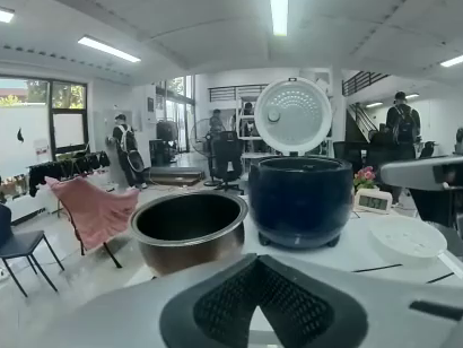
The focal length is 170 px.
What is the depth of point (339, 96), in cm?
326.1
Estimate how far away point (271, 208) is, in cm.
38.9
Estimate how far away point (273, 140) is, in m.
0.577
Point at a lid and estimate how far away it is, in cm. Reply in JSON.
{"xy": [293, 113], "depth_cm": 56.3}
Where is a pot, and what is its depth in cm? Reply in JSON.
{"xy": [299, 197], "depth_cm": 36.2}
